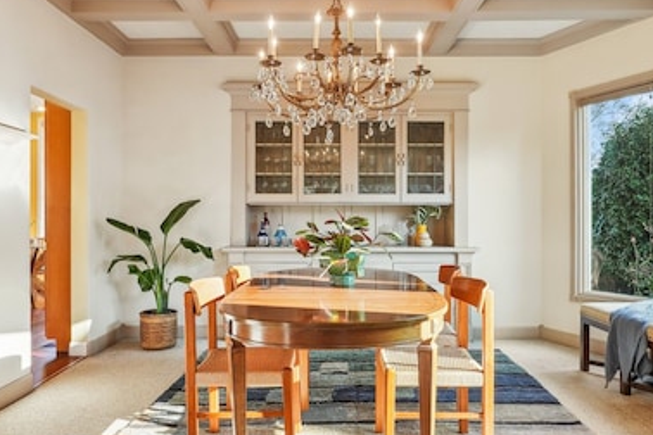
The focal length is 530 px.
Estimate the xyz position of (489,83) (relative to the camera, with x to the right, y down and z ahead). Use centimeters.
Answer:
(149, -122, 486)

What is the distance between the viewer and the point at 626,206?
422 cm

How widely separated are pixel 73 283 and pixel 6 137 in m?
1.64

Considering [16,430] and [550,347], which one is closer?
[16,430]

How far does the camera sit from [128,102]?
16.0 feet

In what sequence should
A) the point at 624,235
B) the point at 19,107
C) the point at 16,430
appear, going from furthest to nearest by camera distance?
1. the point at 624,235
2. the point at 19,107
3. the point at 16,430

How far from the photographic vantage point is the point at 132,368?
12.7 feet

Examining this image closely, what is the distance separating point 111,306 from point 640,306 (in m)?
4.14

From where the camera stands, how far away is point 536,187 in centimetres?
483

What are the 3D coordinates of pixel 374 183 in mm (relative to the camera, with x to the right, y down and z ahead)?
(429, -300, 4787)

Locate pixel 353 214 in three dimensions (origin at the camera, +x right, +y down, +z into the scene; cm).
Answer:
(25, -2, 495)

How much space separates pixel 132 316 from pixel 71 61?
2259mm

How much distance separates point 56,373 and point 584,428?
11.2ft

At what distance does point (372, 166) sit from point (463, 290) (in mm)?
2458

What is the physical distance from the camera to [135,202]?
4.85m

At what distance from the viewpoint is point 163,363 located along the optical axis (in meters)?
4.01

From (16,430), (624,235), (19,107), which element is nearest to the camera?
(16,430)

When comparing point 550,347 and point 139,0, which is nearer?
point 139,0

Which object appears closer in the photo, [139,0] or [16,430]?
[16,430]

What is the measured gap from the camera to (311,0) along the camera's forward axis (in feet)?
12.2

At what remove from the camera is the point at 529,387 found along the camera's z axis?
3.41m

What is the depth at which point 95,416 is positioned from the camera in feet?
9.58

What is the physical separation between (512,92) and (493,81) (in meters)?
0.20
